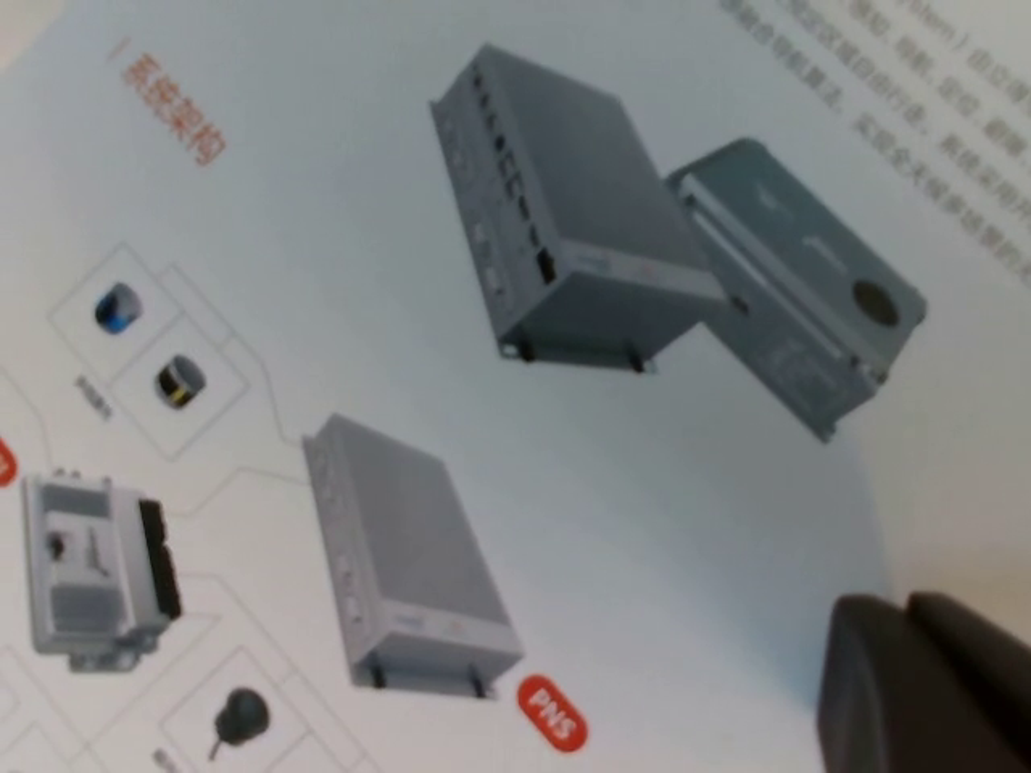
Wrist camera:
Q: Is one of the printed grey boxes's width bigger than 6 cm? Return a boolean.
A: false
Q: What is the longest measurement of one of the printed grey boxes? Tell me briefly.
A: Maybe 5.3 cm.
